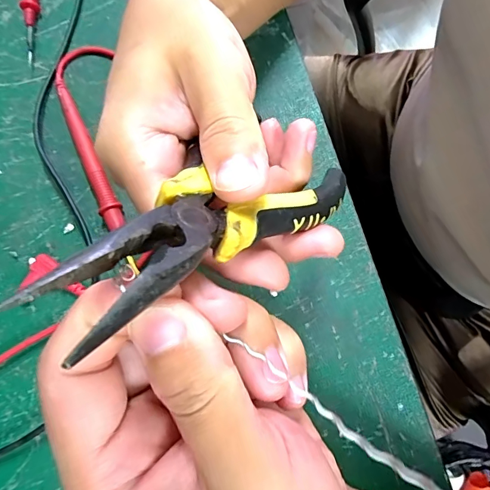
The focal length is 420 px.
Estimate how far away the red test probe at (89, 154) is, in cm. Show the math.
Opposite edges: (96, 50), (109, 231)
Actual size: about 11.9 cm
Apparent size = sqrt((109 - 96)^2 + (231 - 50)^2) = 181 px
Distance from the camera = focal length * actual size / apparent size = 420 * 11.9 / 181 = 27.6 cm
